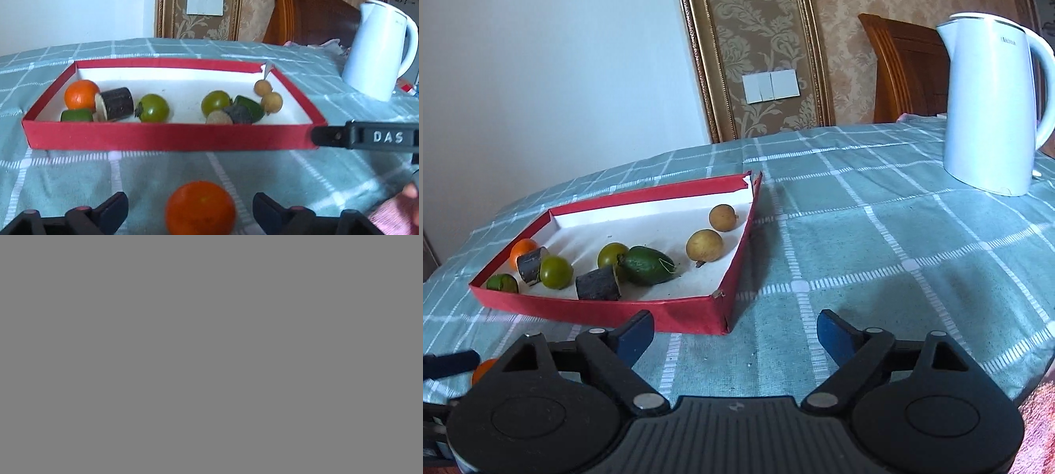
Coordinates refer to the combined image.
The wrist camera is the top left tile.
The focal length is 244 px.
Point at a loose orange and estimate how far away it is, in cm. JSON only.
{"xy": [200, 214], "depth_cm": 12.8}
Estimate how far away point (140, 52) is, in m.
0.50
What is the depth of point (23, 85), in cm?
32.7
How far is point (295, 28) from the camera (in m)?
1.07
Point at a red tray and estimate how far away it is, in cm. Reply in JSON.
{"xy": [166, 136], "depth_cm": 20.8}
